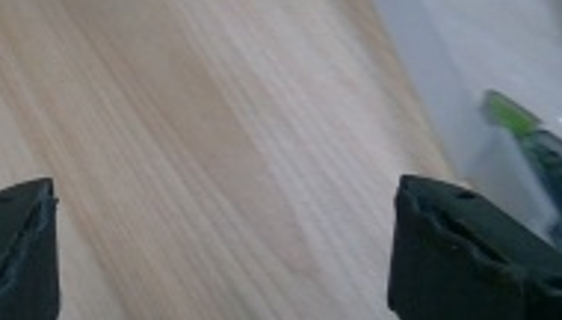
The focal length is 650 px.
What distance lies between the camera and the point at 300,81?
170 mm

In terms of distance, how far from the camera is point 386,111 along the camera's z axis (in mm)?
168

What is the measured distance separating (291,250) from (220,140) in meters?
0.033

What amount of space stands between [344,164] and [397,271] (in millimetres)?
61

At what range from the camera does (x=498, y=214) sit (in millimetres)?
88

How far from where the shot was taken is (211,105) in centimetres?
16.2

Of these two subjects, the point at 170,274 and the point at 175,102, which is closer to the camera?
the point at 170,274

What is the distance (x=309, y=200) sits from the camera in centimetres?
15.0

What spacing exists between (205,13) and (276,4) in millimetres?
20

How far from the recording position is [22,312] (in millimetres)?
70

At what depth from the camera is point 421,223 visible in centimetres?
9.1

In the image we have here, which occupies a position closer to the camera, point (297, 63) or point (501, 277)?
point (501, 277)

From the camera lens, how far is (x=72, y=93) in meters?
0.158

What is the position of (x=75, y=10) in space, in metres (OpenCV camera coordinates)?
(-0.058, -0.042, 0.175)

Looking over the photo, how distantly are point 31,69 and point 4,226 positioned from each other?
97mm

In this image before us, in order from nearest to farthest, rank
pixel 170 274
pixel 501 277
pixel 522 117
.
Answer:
pixel 501 277 < pixel 170 274 < pixel 522 117

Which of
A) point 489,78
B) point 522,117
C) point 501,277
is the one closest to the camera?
point 501,277

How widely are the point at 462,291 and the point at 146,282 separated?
7.2 centimetres

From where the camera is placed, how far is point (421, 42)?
0.167 meters

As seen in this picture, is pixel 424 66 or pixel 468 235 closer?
pixel 468 235

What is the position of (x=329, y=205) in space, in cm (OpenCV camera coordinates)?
(1.0, 1.1, 15.0)

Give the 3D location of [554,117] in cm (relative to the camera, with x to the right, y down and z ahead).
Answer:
(6.6, -1.0, 17.3)

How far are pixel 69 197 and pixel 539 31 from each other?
5.28 inches
